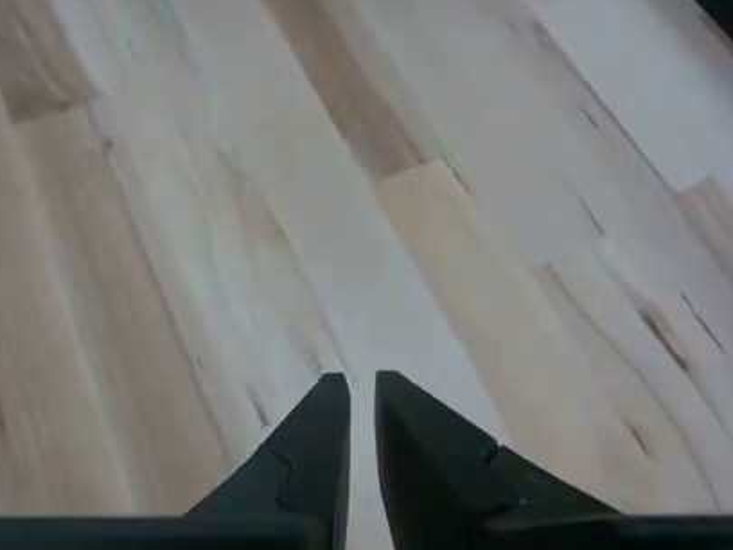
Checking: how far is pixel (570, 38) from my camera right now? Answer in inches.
12 in.
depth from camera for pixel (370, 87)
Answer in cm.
28 cm.
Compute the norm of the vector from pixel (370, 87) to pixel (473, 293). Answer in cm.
11 cm.
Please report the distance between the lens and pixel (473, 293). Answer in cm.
24 cm.
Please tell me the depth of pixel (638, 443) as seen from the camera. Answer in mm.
227 mm.
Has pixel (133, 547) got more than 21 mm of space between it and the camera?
Yes.
